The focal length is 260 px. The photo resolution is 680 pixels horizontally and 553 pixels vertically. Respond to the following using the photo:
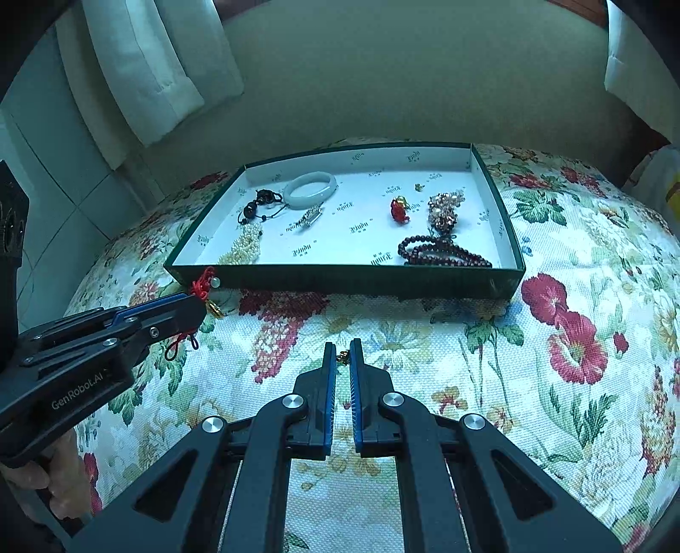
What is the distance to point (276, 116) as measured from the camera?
0.433 m

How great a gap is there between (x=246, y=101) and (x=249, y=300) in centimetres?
44.4

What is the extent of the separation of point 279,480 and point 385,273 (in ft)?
0.471

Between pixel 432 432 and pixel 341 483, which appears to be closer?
pixel 432 432

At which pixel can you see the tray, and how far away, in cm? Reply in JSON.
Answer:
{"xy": [340, 279], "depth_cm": 19.0}

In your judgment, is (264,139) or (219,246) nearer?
(219,246)

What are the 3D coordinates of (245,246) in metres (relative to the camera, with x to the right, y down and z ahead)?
(-0.102, -0.039, 0.256)

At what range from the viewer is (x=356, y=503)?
4.39 inches

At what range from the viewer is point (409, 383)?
0.153 meters

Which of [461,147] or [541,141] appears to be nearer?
[461,147]

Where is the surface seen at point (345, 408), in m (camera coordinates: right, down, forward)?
(0.001, 0.078, 0.152)

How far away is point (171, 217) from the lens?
43.4 centimetres

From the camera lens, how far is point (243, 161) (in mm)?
509

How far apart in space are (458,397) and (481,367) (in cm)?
2.6

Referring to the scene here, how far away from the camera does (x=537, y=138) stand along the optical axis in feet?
1.157

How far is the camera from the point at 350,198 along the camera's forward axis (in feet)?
0.943

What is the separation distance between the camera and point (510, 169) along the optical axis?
0.310m

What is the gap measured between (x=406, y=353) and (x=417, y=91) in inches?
17.82
